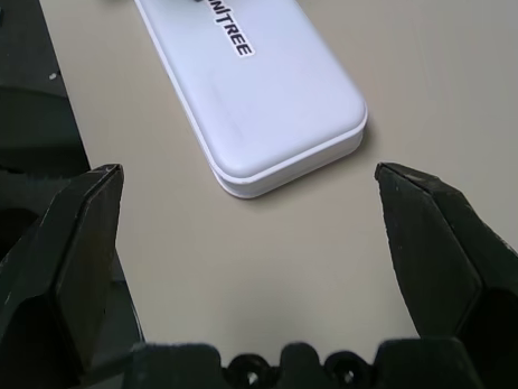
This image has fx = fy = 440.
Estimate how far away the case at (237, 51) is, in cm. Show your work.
Actual size ≈ 8.8 cm
Edge pixels: (172, 82), (306, 19)
Apparent size = √((306 - 172)² + (82 - 19)²) = 148 px
Depth = focal length × actual size / apparent size = 440 × 8.8 / 148 = 26.2 cm
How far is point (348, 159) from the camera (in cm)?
23.8
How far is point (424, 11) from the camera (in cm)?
26.8
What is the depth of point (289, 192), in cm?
23.5
